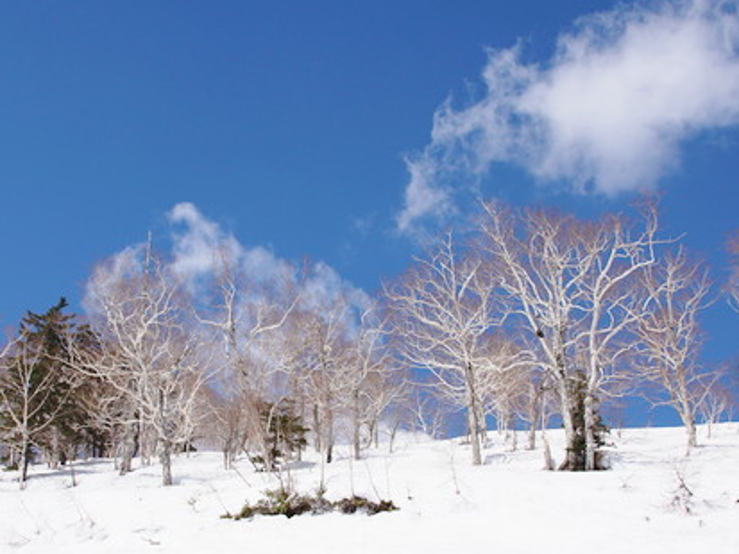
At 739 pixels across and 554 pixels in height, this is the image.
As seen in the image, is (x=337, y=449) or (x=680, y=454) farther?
(x=337, y=449)

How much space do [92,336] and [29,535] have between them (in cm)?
3198

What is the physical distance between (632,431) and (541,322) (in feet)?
102

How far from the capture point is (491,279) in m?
23.1

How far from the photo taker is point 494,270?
23.0m

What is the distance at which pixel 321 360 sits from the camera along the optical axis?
31101 mm

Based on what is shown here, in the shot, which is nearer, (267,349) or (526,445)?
(267,349)

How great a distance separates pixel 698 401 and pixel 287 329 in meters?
28.0

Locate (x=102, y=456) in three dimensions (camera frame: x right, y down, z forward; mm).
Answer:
(-22757, 15362, 48466)

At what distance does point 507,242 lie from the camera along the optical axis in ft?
74.7

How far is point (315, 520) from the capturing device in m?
10.7

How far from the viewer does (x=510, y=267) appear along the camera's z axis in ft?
73.1

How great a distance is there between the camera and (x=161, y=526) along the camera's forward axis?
1117 centimetres

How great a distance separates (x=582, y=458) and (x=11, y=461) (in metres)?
41.0

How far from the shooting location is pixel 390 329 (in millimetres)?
30765

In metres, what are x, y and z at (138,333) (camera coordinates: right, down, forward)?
(-9.73, 2.41, 24.52)

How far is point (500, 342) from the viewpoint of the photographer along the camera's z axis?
1407 inches

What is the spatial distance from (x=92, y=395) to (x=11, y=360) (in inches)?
188

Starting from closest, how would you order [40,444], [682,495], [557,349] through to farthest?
[682,495] < [557,349] < [40,444]

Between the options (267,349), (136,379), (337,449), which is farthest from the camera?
(337,449)

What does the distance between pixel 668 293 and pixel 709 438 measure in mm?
17206

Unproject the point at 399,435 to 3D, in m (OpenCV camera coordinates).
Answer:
(3.27, 17.31, 63.55)

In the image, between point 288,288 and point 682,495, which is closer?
point 682,495
